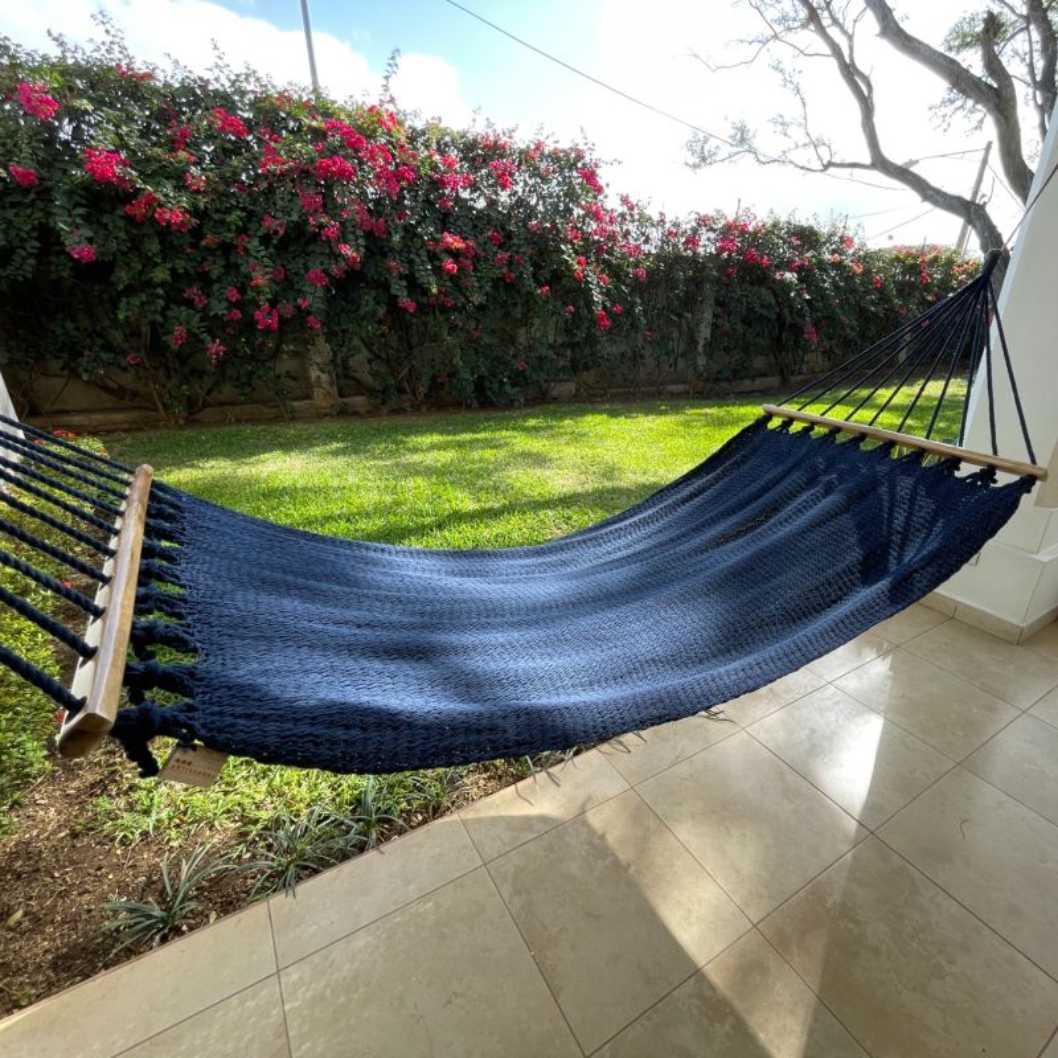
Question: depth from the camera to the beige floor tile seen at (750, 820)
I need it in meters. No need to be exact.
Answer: The camera is 1.29 meters from the beige floor tile seen at (750, 820).

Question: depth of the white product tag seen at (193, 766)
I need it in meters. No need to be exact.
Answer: The camera is 0.79 meters from the white product tag seen at (193, 766).

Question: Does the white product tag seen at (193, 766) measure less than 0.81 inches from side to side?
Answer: No

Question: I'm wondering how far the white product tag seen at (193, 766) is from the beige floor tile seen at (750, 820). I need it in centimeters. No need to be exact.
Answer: approx 105 centimeters

